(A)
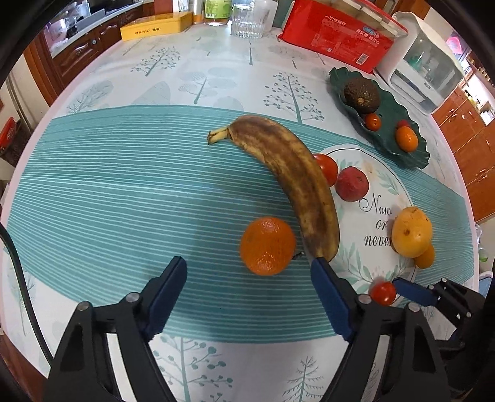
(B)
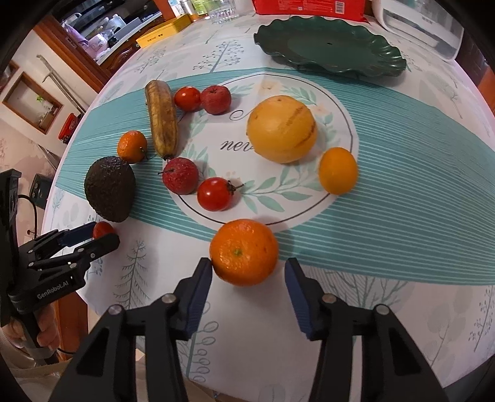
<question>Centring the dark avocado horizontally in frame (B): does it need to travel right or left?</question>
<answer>right</answer>
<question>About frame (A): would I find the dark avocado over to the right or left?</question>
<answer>right</answer>
